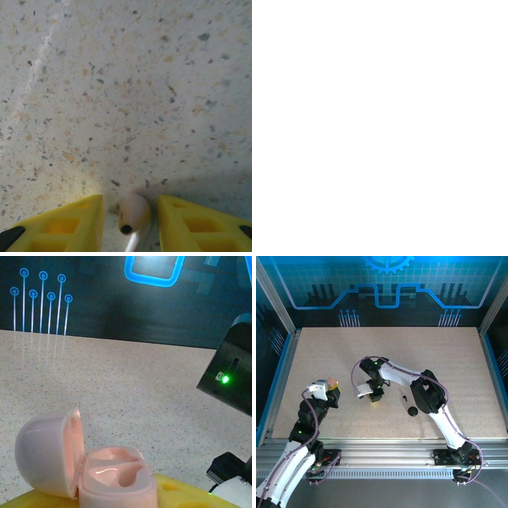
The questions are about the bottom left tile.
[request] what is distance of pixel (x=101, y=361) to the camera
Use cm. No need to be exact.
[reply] 54
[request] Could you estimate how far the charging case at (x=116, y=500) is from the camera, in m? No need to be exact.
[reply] 0.05
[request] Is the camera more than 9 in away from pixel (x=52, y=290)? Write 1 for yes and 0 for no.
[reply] 1
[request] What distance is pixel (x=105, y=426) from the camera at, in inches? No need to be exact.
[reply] 15
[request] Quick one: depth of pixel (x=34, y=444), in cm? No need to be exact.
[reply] 6
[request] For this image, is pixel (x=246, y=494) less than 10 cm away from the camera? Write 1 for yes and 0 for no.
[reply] 0
